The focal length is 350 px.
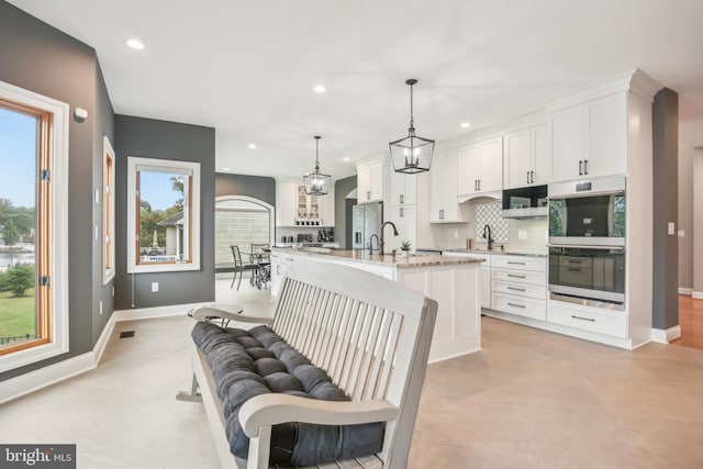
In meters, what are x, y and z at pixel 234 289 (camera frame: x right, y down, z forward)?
(-2.36, 1.11, 7.00)

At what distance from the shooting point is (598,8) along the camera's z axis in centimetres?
235

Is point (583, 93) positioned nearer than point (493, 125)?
Yes

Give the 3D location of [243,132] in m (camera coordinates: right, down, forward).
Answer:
(-1.65, -1.56, 5.29)

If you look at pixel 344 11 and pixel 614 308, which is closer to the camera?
pixel 344 11

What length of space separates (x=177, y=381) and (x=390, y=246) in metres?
4.48

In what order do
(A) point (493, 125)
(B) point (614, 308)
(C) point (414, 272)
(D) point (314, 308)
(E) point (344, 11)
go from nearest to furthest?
(D) point (314, 308)
(E) point (344, 11)
(C) point (414, 272)
(B) point (614, 308)
(A) point (493, 125)

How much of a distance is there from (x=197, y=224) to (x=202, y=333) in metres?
3.25

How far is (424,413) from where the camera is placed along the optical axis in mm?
2164

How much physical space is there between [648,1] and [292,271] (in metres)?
2.92

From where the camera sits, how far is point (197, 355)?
190 cm

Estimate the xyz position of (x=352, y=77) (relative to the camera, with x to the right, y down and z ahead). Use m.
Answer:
(0.01, -1.55, 3.42)

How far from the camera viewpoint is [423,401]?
2.31 metres

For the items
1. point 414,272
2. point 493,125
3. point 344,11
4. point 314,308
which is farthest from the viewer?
point 493,125

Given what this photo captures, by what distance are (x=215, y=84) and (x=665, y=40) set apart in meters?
3.96

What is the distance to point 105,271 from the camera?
3.74 m

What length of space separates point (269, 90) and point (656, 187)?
13.7ft

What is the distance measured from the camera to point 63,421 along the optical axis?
207 centimetres

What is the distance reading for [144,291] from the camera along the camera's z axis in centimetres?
455

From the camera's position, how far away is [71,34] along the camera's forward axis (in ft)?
8.93

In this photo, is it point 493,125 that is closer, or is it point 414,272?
point 414,272

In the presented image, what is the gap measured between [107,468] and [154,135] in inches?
162

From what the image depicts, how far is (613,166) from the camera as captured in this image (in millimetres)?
3414
